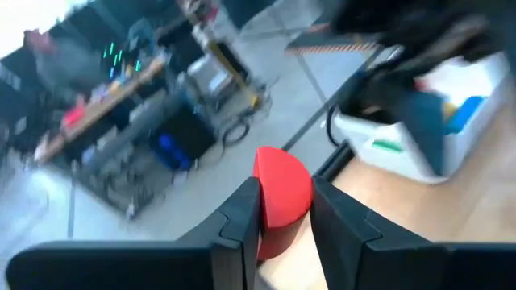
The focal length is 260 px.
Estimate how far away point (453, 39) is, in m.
0.162
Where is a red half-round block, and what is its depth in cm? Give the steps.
Location: (282, 173)
Edges: (281, 149), (287, 248)
Size in the image = √((287 - 281)² + (248 - 149)²) = 99 px
Physical size ≈ 4.1 cm
Distance from the camera = focal length · physical size / size in the image = 260 · 4.1 / 99 = 10.8 cm
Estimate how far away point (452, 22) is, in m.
0.159
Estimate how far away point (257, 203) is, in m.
0.086
